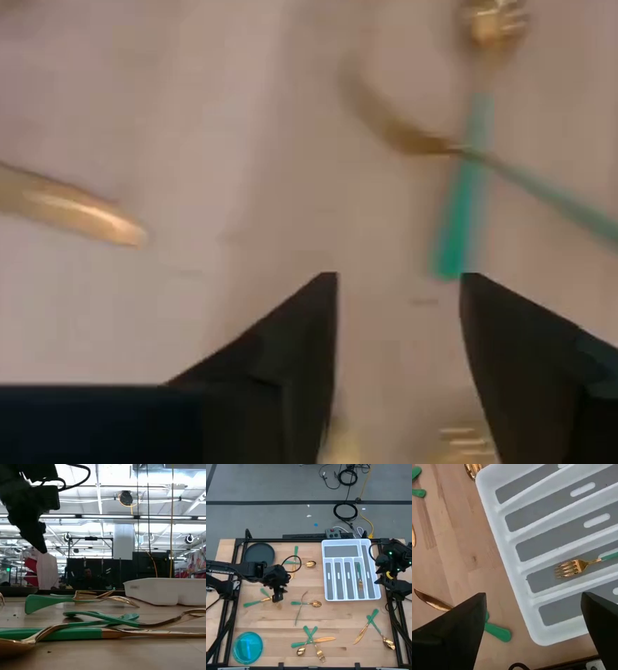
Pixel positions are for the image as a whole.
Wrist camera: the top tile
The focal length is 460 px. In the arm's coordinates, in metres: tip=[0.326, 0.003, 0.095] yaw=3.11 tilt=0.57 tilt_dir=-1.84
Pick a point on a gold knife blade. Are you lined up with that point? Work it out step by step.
Gold knife blade: at (31, 200)
Spot straight below the gripper: (354, 301)
Offset right in the picture ~ -0.140 m
Offset up in the picture ~ 0.043 m
Picture right, in the arm's axes = (cos(yaw), sin(yaw)) = (cos(3.11), sin(3.11)) = (-1.000, 0.032)
Picture up, in the arm's axes = (-sin(yaw), cos(yaw)) = (-0.032, -1.000)
Move = offset right * picture right + offset up * picture up = -0.140 * (-1.000, 0.032) + 0.043 * (-0.032, -1.000) = (0.139, -0.047) m
Goal = tip + move = (0.326, 0.003) + (0.139, -0.047) = (0.465, -0.044) m
Distance to move = sqrt(0.139**2 + (-0.047)**2) = 0.147 m
Lined up (within 0.02 m)? 0.147 >= 0.02, so no
